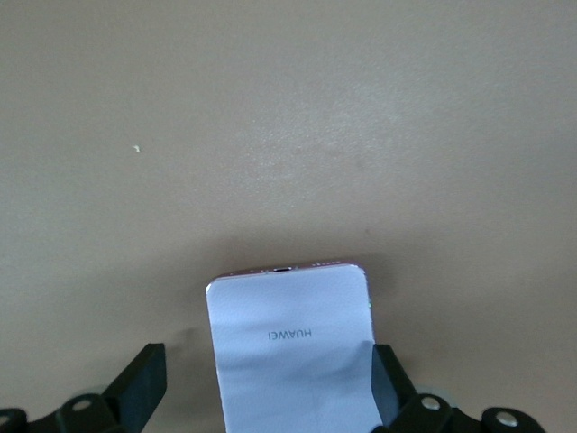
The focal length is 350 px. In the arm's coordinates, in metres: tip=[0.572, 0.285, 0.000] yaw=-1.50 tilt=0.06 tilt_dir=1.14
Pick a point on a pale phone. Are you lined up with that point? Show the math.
Pale phone: pixel (293, 347)
Going straight down, the gripper lands at: (269, 352)
Offset right in the picture: about 0.011 m
Offset up in the picture: about 0.005 m
Picture right, in the arm's axes = (cos(yaw), sin(yaw)) = (cos(-1.50), sin(-1.50)) = (0.071, -0.997)
Picture up, in the arm's axes = (-sin(yaw), cos(yaw)) = (0.997, 0.071)
Move = offset right * picture right + offset up * picture up = 0.011 * (0.071, -0.997) + 0.005 * (0.997, 0.071) = (0.006, -0.011) m
New position = tip + move = (0.572, 0.285) + (0.006, -0.011) = (0.578, 0.274) m
Distance to move = sqrt(0.006^2 + (-0.011)^2) = 0.013 m
Lined up (within 0.02 m)? 0.013 < 0.02, so yes
